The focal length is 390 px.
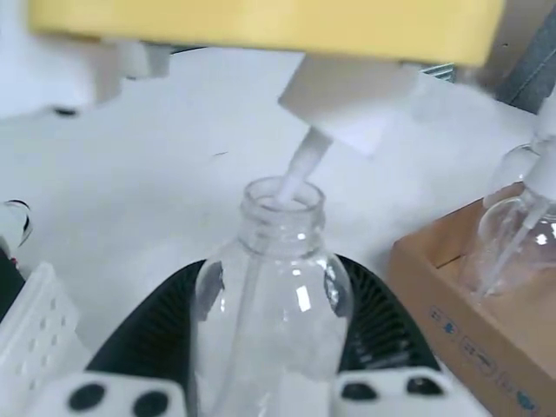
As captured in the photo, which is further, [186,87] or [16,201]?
[186,87]

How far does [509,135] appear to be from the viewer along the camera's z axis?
0.45 meters

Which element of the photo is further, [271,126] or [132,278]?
[271,126]

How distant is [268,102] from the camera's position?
1.536 feet

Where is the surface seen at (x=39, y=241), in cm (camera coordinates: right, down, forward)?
(-18.7, 2.4, 29.8)

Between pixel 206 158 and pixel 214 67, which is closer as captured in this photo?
pixel 206 158

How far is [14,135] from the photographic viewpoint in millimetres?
408

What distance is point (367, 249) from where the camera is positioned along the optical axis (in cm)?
32.4

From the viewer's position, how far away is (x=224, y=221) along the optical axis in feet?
1.04

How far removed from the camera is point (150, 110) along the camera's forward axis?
449 mm

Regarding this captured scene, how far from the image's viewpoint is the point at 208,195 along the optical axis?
34.0 cm

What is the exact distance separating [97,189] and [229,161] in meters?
0.12

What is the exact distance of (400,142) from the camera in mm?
443

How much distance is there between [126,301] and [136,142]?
0.631ft

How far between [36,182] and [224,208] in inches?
6.79

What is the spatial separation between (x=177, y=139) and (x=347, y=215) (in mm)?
191

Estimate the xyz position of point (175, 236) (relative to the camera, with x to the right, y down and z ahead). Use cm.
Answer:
(-8.7, 2.2, 30.5)
